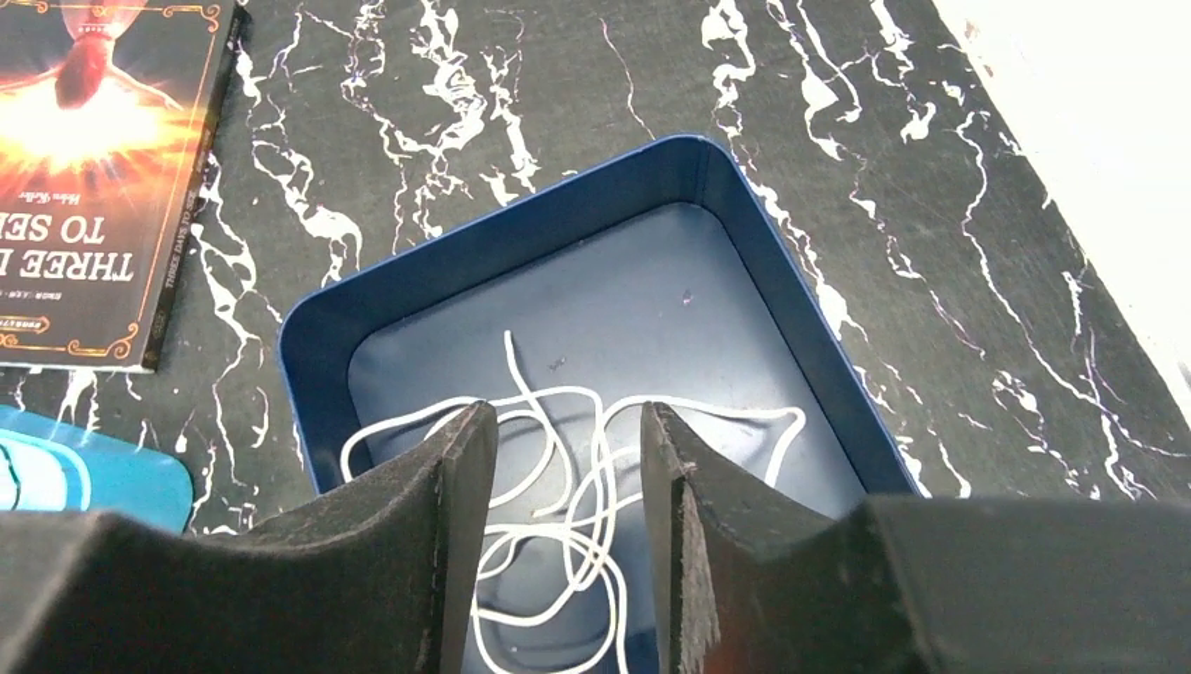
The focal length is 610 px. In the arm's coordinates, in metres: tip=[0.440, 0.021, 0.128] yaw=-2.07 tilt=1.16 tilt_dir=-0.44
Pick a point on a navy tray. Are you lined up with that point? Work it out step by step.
Navy tray: pixel (634, 273)
Spot straight below the gripper: (607, 458)
Offset right in the picture ≈ 0.014 m
Offset up in the picture ≈ 0.081 m
Picture right, in the arm's axes = (cos(yaw), sin(yaw)) = (cos(-2.07), sin(-2.07)) = (-0.479, -0.878)
Picture up, in the arm's axes = (-sin(yaw), cos(yaw)) = (0.878, -0.479)
Move = offset right * picture right + offset up * picture up = 0.014 * (-0.479, -0.878) + 0.081 * (0.878, -0.479) = (0.064, -0.051) m
Goal = tip + move = (0.440, 0.021) + (0.064, -0.051) = (0.504, -0.030) m
Distance to move = sqrt(0.064^2 + (-0.051)^2) = 0.082 m
Lined up (within 0.02 m)? 0.082 >= 0.02, so no
